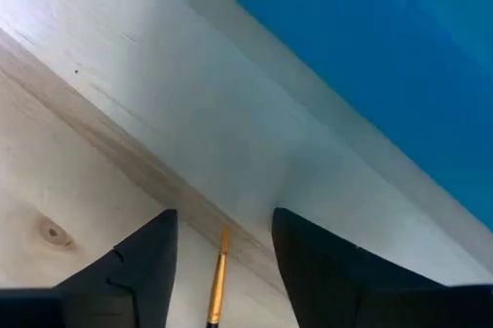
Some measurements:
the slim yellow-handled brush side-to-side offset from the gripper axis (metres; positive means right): -0.004
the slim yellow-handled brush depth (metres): 0.114
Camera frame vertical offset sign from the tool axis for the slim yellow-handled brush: down
